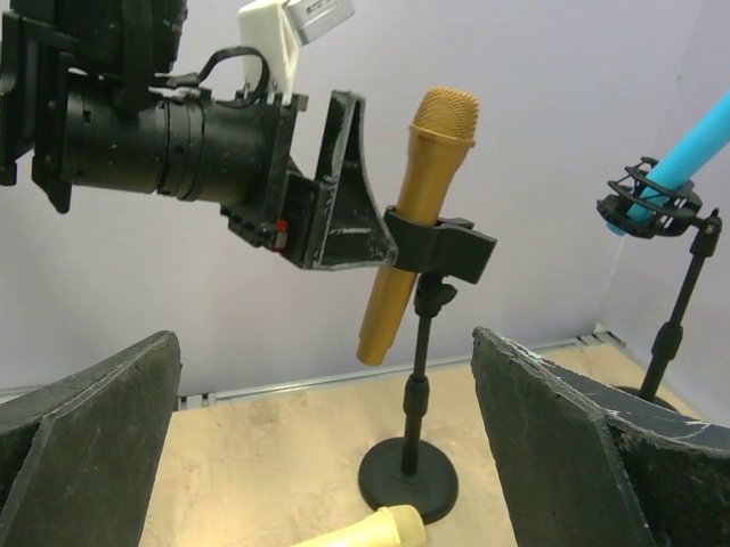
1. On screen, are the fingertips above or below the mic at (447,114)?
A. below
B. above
A
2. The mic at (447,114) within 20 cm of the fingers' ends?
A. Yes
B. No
B
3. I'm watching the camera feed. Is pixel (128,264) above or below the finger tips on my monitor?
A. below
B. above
B
